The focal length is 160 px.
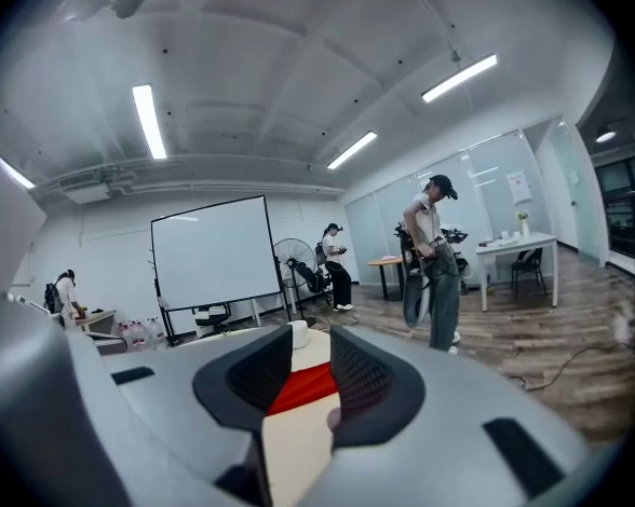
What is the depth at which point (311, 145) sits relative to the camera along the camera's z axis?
3531mm

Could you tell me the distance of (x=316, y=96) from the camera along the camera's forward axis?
213.6 cm

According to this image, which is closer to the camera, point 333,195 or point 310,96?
point 310,96

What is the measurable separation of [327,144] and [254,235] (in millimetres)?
3095

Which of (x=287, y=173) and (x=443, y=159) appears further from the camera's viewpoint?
(x=287, y=173)

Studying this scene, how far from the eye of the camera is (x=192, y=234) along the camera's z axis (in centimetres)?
124.0

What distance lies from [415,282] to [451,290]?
29.7 cm

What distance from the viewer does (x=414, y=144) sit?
105.62 inches

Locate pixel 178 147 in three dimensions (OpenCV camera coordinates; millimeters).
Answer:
(-2747, -2091, 2234)

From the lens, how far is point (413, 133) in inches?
103.13

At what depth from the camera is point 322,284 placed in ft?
11.826

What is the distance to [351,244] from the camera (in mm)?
4700

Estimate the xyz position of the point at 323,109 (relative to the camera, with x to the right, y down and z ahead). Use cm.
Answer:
(13.0, -274.6, 246.7)

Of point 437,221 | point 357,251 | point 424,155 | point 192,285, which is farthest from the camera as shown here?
point 357,251

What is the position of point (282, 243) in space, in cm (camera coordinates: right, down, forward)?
(-54.9, -16.0, 250.5)

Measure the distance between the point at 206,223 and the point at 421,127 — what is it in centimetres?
402.8

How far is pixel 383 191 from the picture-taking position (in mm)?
3539

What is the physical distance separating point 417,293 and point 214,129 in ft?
13.029

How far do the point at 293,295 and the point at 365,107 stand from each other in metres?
3.877

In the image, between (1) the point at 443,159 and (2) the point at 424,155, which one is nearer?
(1) the point at 443,159

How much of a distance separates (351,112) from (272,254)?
123.68 inches

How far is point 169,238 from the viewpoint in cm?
118.7

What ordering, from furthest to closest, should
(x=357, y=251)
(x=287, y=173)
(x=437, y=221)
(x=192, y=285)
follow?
(x=357, y=251), (x=287, y=173), (x=192, y=285), (x=437, y=221)
